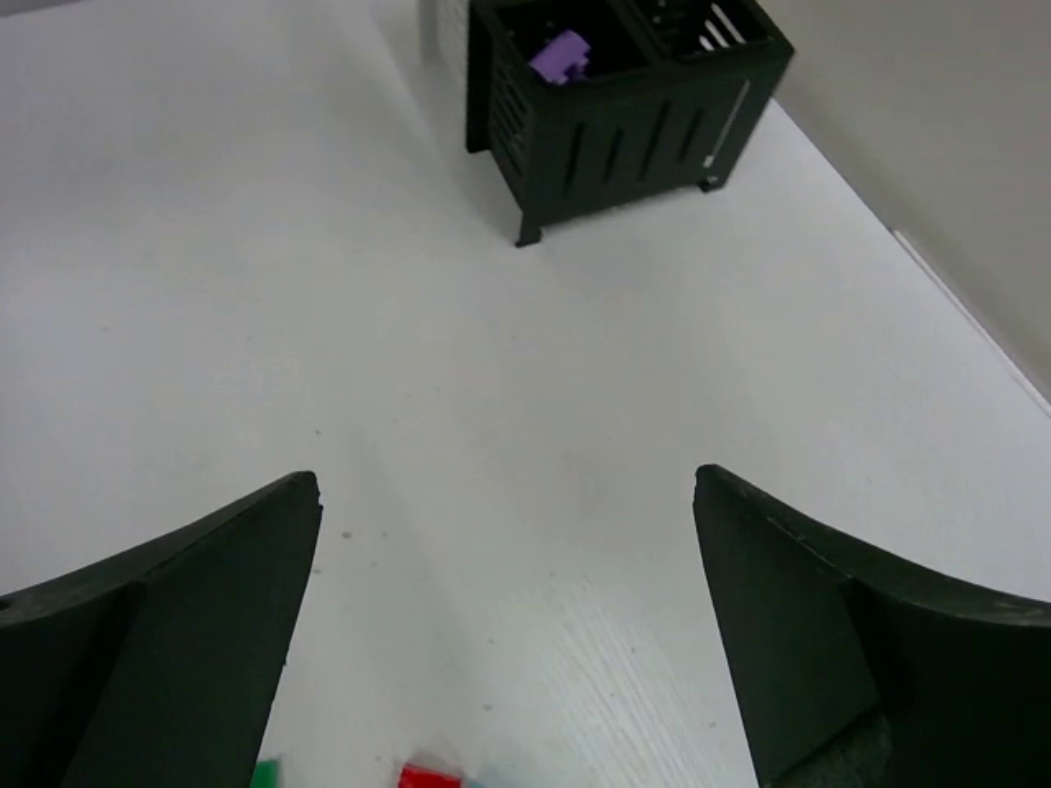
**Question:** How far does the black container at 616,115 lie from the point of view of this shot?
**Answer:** Looks like 40 centimetres.

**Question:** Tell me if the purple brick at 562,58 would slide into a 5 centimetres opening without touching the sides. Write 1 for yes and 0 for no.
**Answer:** 1

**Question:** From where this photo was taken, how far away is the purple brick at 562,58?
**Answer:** 38 centimetres, roughly.

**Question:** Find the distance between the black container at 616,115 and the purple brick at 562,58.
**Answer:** About 5 centimetres apart.

